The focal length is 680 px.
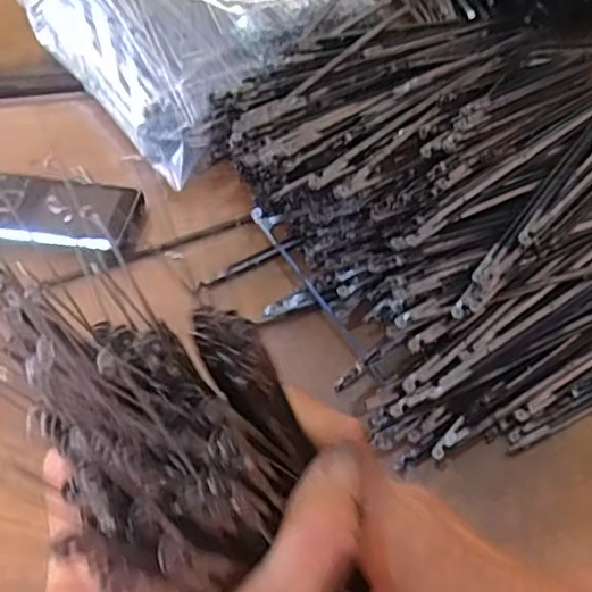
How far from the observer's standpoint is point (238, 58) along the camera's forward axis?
474 millimetres

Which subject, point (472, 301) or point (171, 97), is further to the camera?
point (171, 97)

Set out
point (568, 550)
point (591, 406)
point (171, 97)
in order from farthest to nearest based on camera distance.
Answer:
point (171, 97), point (591, 406), point (568, 550)

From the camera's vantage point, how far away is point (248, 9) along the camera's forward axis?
48.0cm

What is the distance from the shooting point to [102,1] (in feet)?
1.629

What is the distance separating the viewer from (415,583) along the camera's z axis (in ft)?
0.753

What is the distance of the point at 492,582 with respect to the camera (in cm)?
23.7

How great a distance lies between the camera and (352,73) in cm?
41.8

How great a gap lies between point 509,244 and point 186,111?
22.6 centimetres

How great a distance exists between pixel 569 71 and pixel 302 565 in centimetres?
39.5

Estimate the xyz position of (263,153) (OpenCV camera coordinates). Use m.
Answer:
(-0.017, -0.076, 0.368)

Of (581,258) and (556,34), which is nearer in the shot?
(581,258)

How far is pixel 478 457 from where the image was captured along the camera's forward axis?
0.366 m

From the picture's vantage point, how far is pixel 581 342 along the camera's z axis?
38.5cm

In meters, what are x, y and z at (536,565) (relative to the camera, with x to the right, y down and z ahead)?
(0.120, 0.134, 0.333)

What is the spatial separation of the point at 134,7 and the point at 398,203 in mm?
263

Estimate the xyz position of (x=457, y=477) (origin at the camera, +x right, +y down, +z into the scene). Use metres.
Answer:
(0.087, 0.097, 0.361)

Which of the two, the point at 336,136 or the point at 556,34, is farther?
the point at 556,34

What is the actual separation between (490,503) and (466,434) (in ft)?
0.123

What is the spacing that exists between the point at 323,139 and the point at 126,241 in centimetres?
15.6

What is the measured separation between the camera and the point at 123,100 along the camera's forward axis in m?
0.472

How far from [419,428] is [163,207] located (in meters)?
0.235

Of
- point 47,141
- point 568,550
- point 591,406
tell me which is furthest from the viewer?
point 47,141
